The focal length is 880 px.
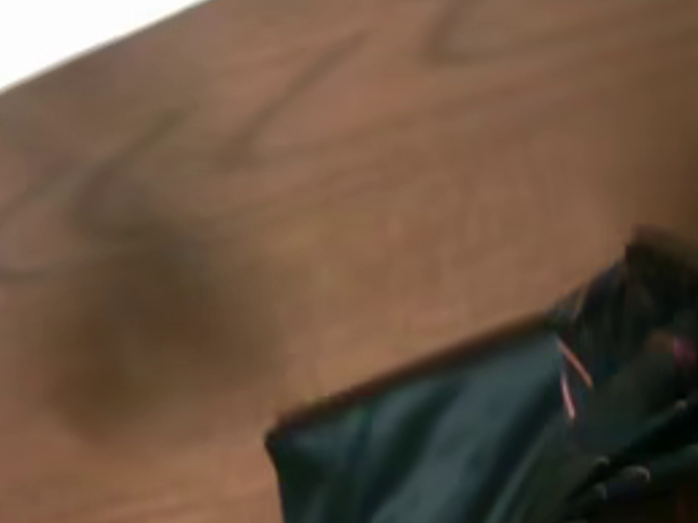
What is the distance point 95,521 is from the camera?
53.5 centimetres

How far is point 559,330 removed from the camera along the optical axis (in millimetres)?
429

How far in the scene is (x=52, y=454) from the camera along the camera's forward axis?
0.557m

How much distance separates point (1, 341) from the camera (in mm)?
590

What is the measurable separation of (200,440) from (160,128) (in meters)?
0.190

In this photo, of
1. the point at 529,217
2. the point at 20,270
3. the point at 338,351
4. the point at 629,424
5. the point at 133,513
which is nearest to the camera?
the point at 629,424

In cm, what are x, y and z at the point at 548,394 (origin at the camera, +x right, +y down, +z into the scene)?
(9.8, 6.6, 42.2)

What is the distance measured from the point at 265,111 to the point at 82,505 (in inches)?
9.84

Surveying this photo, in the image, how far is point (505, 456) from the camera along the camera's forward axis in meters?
0.427

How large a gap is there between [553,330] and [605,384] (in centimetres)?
4.0

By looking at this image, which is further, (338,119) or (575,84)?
(338,119)

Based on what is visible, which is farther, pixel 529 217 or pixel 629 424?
pixel 529 217

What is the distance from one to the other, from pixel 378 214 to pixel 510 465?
0.155m

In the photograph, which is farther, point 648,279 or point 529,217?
point 529,217

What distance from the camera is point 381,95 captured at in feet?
1.641

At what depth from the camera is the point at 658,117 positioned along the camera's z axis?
426 millimetres

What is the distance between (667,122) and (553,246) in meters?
0.086

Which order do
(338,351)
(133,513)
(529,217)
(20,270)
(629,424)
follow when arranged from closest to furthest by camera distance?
(629,424)
(529,217)
(338,351)
(133,513)
(20,270)

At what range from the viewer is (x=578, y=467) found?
1.303 feet

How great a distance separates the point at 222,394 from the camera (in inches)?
20.18

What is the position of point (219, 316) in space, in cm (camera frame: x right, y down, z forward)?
(-7.0, 3.2, 52.2)

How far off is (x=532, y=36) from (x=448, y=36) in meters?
0.048

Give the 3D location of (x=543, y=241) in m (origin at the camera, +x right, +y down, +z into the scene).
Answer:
(0.100, -0.010, 0.443)
